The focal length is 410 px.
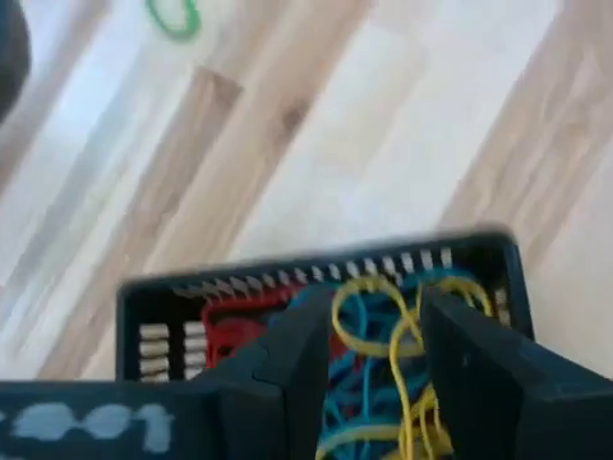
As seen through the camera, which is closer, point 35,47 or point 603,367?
point 603,367

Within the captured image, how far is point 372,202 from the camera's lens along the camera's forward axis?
0.199m

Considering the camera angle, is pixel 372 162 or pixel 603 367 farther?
pixel 372 162

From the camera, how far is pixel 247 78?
24.0 cm

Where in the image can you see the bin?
(314, 288)

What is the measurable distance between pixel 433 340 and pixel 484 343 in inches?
0.83

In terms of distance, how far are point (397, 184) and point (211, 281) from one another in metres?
0.096

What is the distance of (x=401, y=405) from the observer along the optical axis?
0.160 m

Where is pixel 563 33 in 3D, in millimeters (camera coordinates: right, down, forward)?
(118, -90, 179)

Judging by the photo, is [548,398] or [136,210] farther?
[136,210]

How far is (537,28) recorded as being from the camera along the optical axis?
0.605 feet

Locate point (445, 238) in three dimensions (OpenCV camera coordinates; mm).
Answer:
(47, 3, 137)

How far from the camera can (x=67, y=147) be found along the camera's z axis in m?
0.283

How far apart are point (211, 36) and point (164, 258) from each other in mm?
136

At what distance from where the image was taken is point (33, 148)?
0.294 m

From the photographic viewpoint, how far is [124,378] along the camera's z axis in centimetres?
16.9

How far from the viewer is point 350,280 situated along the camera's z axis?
161 mm

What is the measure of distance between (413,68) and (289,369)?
0.182 m
